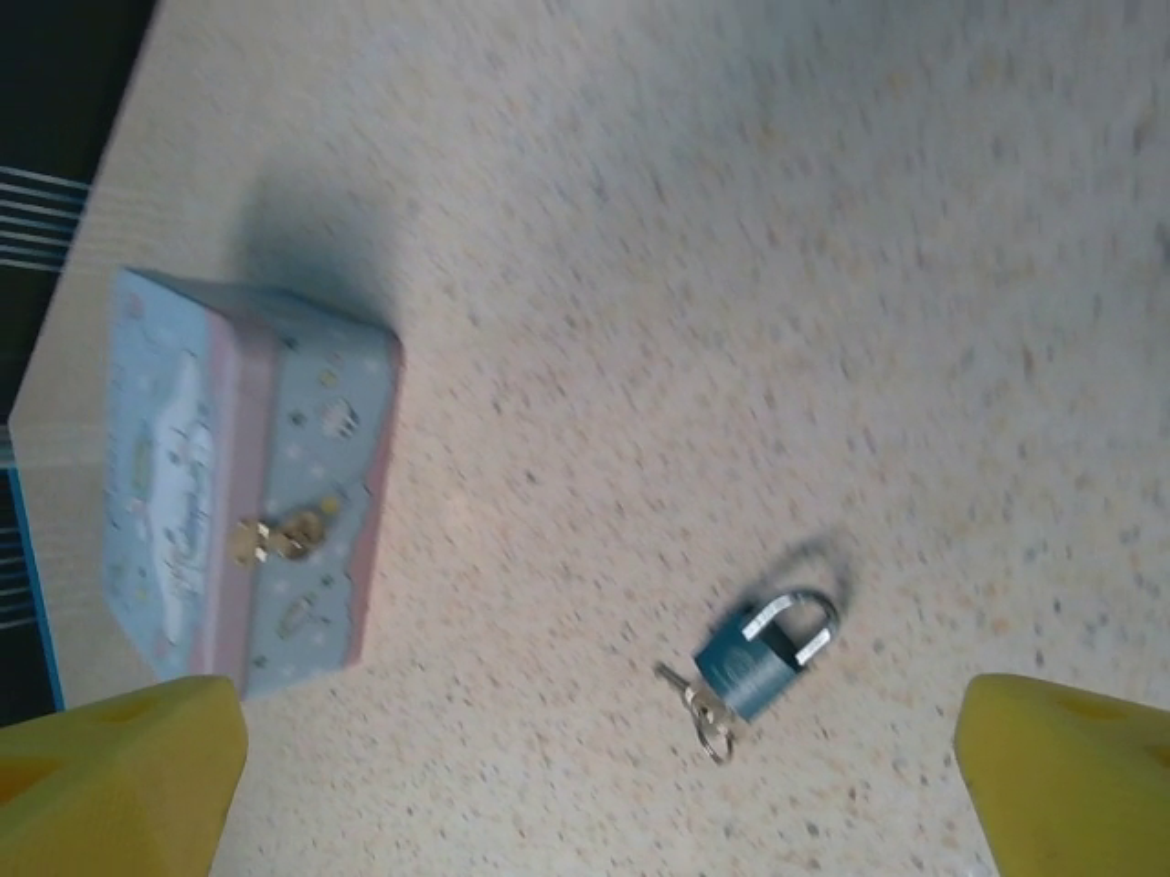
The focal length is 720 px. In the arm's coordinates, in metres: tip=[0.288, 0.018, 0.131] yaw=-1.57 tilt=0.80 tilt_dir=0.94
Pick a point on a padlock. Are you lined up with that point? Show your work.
Padlock: pixel (763, 647)
Spot straight below the gripper: (891, 571)
Gap right in the picture ≈ -0.031 m
Gap up in the picture ≈ -0.023 m
Picture right, in the arm's axes = (cos(yaw), sin(yaw)) = (cos(-1.57), sin(-1.57)) = (0.001, -1.000)
Picture up, in the arm's axes = (-sin(yaw), cos(yaw)) = (1.000, 0.001)
Move = gap right × picture right + gap up × picture up = -0.031 × (0.001, -1.000) + (-0.023) × (1.000, 0.001) = (-0.023, 0.031) m
New position = tip + move = (0.288, 0.018) + (-0.023, 0.031) = (0.265, 0.049) m
Distance to move = √((-0.023)² + 0.031²) = 0.039 m
Lined up (within 0.02 m)? 0.039 ≥ 0.02, so no
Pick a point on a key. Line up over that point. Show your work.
Key: pixel (697, 704)
Spot straight below the gripper: (891, 571)
Gap right in the picture ≈ -0.060 m
Gap up in the picture ≈ -0.050 m
Picture right, in the arm's axes = (cos(yaw), sin(yaw)) = (cos(-1.57), sin(-1.57)) = (0.001, -1.000)
Picture up, in the arm's axes = (-sin(yaw), cos(yaw)) = (1.000, 0.001)
Move = gap right × picture right + gap up × picture up = -0.060 × (0.001, -1.000) + (-0.050) × (1.000, 0.001) = (-0.050, 0.060) m
New position = tip + move = (0.288, 0.018) + (-0.050, 0.060) = (0.238, 0.078) m
Distance to move = √((-0.050)² + 0.060²) = 0.078 m
Lined up before moving (within 0.02 m)? 0.078 ≥ 0.02, so no
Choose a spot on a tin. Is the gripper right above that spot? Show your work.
Tin: pixel (238, 485)
Spot straight below the gripper: (891, 571)
Gap right in the picture ≈ -0.218 m
Gap up in the picture ≈ 0.017 m
Picture right, in the arm's axes = (cos(yaw), sin(yaw)) = (cos(-1.57), sin(-1.57)) = (0.001, -1.000)
Picture up, in the arm's axes = (-sin(yaw), cos(yaw)) = (1.000, 0.001)
Move = gap right × picture right + gap up × picture up = -0.218 × (0.001, -1.000) + 0.017 × (1.000, 0.001) = (0.017, 0.218) m
New position = tip + move = (0.288, 0.018) + (0.017, 0.218) = (0.305, 0.236) m
Distance to move = √(0.017² + 0.218²) = 0.219 m
Lined up (within 0.02 m)? 0.219 ≥ 0.02, so no
